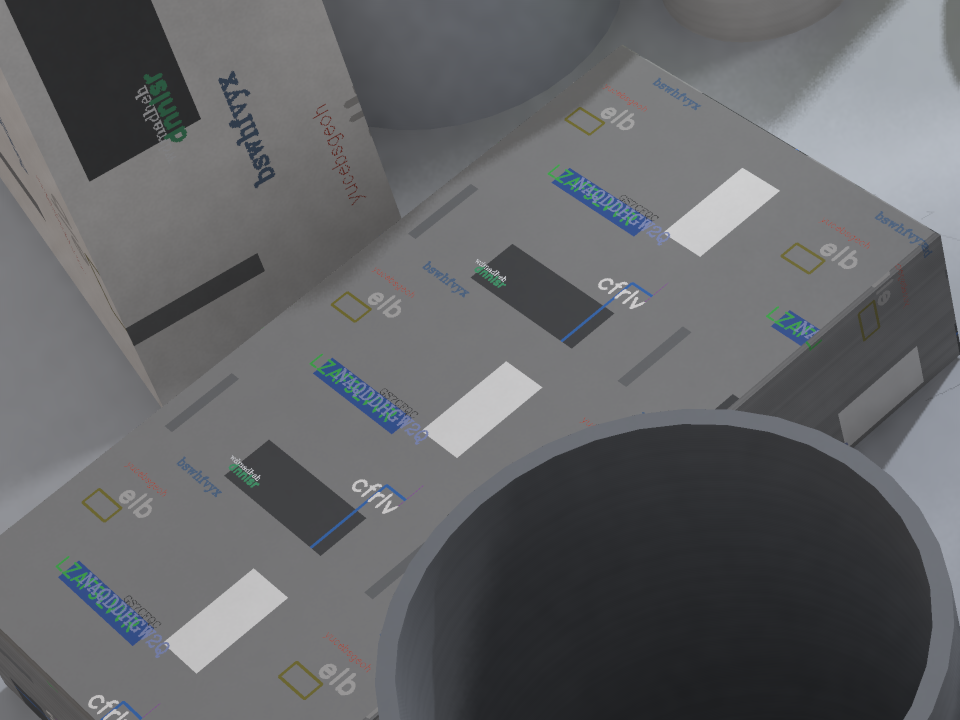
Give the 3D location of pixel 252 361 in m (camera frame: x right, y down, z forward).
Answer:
(-0.045, 0.000, 0.596)

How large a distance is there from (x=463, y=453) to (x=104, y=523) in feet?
0.231

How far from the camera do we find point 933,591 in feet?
1.396

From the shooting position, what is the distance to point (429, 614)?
1.487 ft

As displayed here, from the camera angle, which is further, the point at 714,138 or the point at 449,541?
the point at 714,138

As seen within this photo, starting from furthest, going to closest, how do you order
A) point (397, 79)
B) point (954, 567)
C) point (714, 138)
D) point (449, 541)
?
point (397, 79) → point (714, 138) → point (954, 567) → point (449, 541)

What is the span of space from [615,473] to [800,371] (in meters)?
0.111

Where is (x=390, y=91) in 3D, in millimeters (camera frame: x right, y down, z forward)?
(-20, -60, 675)

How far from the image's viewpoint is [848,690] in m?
0.498

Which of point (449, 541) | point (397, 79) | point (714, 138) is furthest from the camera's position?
point (397, 79)

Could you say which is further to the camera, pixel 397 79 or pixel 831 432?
pixel 397 79

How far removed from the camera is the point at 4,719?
59.8 cm

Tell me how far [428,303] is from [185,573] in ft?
0.245

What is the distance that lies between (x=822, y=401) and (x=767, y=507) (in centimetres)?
11.2

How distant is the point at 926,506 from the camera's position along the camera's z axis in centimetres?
57.9

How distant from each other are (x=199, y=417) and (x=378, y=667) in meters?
0.158

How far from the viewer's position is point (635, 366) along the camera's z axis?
57.1 cm

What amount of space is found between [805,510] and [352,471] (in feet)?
0.428

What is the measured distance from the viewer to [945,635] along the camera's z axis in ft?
1.379

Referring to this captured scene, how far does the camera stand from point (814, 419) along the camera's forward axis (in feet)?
1.896

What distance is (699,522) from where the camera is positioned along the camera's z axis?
475 millimetres

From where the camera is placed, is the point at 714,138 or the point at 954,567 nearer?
the point at 954,567

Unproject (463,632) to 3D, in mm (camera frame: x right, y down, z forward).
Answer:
(-3, 42, 465)
